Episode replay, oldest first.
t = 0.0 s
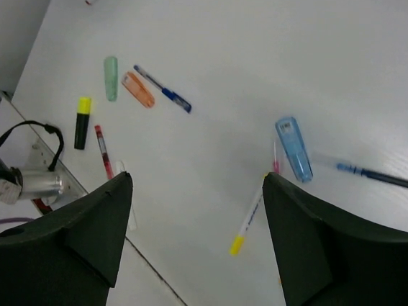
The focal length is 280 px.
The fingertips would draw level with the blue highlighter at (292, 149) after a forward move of one hundred thirty-nine millimetres.
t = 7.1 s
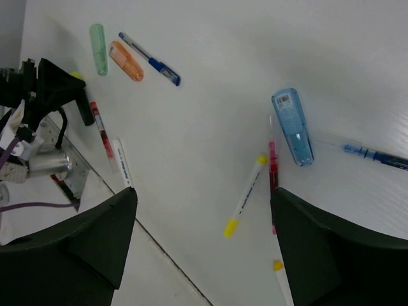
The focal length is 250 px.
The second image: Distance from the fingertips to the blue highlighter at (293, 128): one hundred fifty-seven millimetres.
